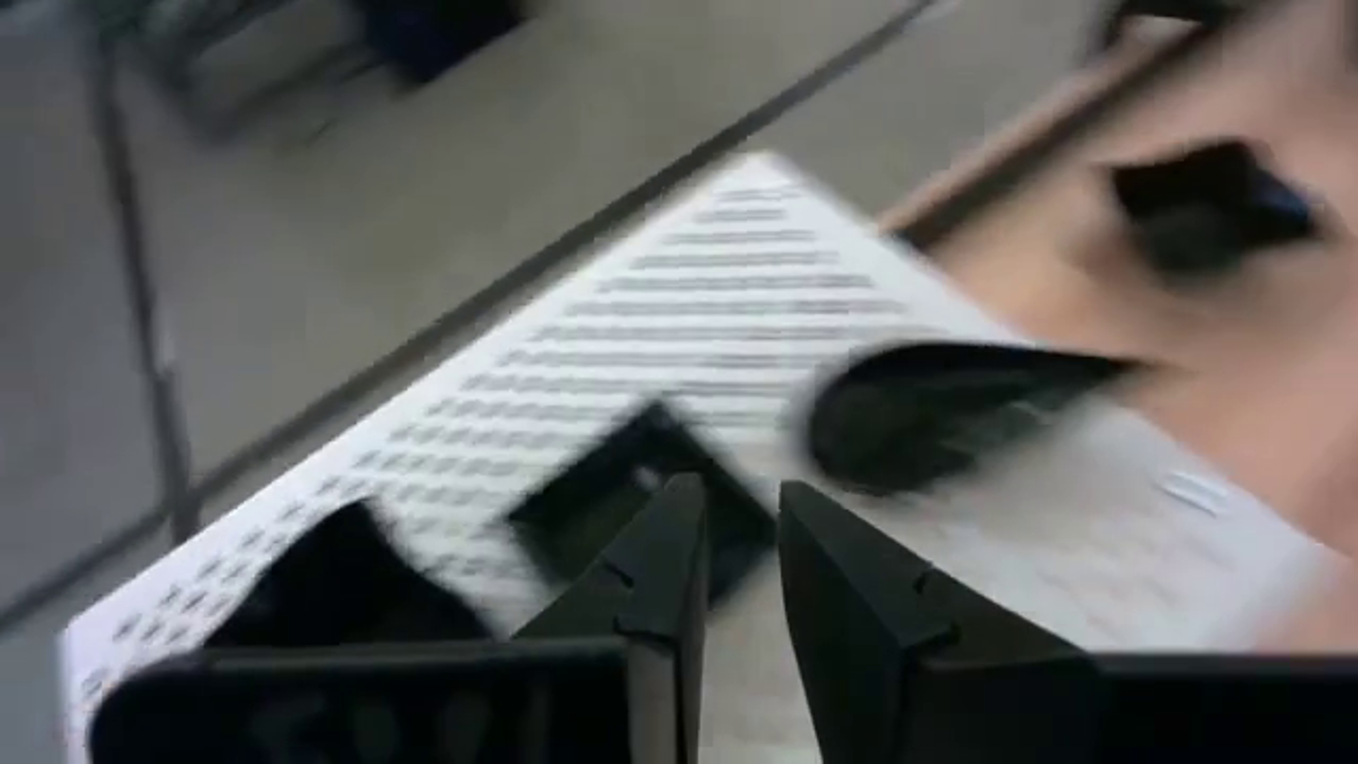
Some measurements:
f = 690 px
Operator: Longest side of the teardrop plate at (947, 404) — how long, in m? Answer in a sentence.
Robot: It comes to about 0.079 metres.
Operator: Can you estimate how wide the teardrop plate at (947, 404) actually is, in m? Tell me briefly.
Robot: Around 0.034 metres, I'd say.
Operator: Determine whether the square plate at (616, 487) or the platform is closer to the camera. Answer in a sentence.
Robot: The square plate is nearer the lens.
